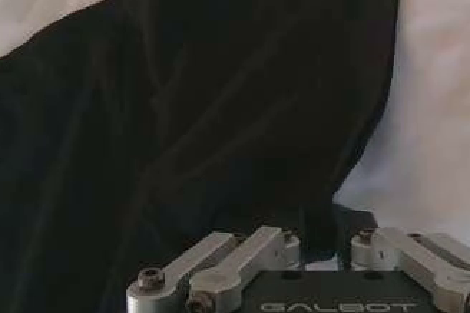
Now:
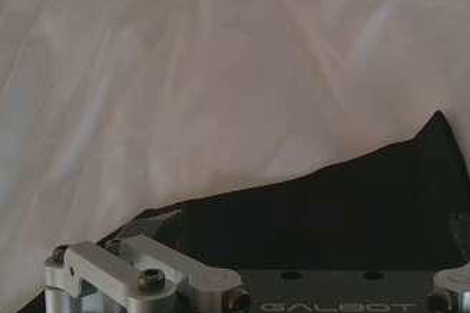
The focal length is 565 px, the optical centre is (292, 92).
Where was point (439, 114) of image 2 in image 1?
out of view
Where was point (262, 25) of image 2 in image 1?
out of view
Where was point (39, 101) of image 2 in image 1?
out of view
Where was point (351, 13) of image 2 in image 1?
out of view
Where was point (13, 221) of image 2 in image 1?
out of view
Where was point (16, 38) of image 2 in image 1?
out of view
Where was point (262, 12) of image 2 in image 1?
out of view
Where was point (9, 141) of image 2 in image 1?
out of view
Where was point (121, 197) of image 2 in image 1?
out of view
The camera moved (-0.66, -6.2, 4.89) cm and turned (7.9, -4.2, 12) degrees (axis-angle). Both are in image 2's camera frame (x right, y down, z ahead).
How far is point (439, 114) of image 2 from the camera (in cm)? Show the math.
Match in image 1: out of view, so can't triangulate
Depth ≈ 25.4 cm
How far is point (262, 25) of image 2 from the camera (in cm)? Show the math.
Match in image 1: out of view, so can't triangulate
Depth ≈ 36.1 cm
